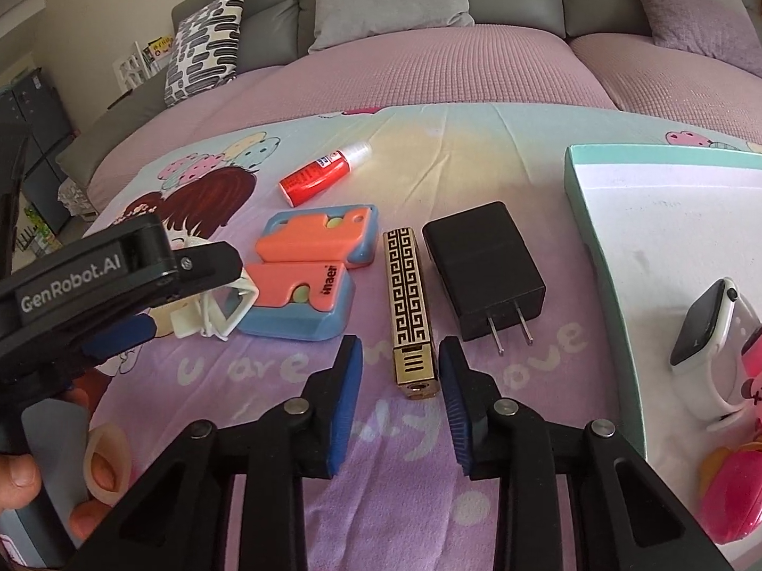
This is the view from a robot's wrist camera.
- Is the gold-and-black patterned rectangular lighter located at (416, 377) narrow enough to fit in a gripper that opens to 4 cm?
A: Yes B: No
- A
- Compared to the black boxy charger located at (481, 256), is the gold-and-black patterned rectangular lighter located at (416, 377) down or up on screen?
A: up B: down
- B
